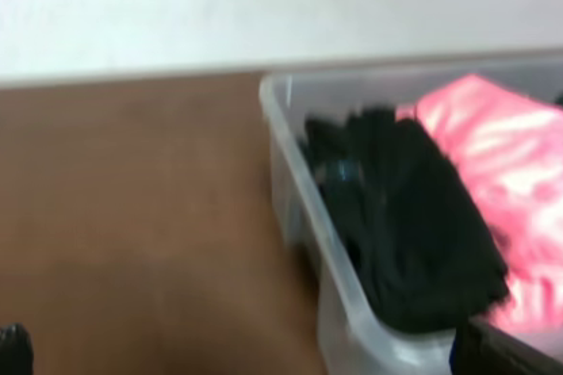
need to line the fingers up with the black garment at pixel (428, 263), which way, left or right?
right

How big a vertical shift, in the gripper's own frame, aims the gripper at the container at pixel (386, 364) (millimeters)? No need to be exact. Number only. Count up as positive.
-94

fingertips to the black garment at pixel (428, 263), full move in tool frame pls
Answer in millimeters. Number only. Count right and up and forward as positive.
[122, -89, 151]

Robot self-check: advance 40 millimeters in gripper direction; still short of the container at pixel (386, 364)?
Yes

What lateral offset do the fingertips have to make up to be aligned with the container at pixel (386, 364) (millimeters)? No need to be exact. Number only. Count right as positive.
74

